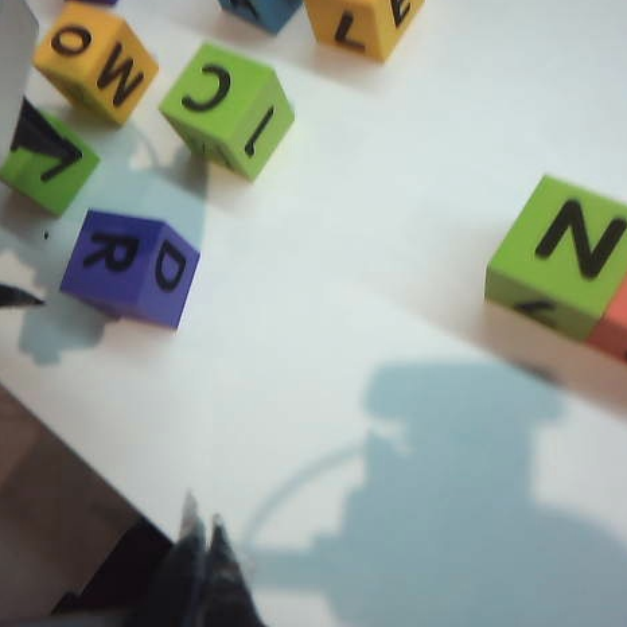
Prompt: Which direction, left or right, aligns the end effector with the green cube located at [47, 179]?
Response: left

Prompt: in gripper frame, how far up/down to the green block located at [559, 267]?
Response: down by 1.6 in

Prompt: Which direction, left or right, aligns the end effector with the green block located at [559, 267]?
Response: right

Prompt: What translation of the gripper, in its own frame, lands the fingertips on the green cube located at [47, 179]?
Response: left by 5.3 in, down by 2.2 in, forward by 12.2 in

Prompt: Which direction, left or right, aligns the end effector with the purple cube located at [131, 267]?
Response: left

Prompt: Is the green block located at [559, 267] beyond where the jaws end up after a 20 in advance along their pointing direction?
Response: no

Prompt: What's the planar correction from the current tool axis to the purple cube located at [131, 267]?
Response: left by 2.6 in, down by 2.8 in

